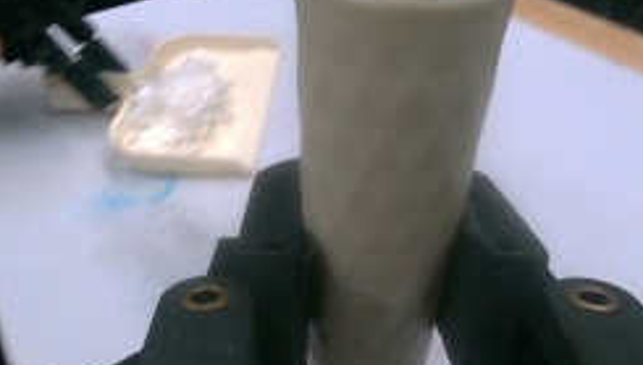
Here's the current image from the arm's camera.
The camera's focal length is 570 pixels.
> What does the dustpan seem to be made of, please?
It looks like plastic.
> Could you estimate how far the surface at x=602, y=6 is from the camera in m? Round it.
Estimated at 1.65 metres.
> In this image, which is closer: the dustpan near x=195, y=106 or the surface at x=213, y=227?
That's the surface at x=213, y=227.
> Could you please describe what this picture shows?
A dark gripper holds a pale, tapered cylindrical object above a whitish surface, with a second dark gripper at the upper left near a beige dustpan holding a pile of whitish material.
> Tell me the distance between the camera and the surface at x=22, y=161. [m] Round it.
Its depth is about 0.41 metres.
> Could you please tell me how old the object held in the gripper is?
I'm afraid the photo can't tell me how old it is.
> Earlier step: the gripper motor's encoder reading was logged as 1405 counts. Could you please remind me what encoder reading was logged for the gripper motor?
The logged encoder reading was 1405 counts.
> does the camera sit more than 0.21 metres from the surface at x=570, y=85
Yep.
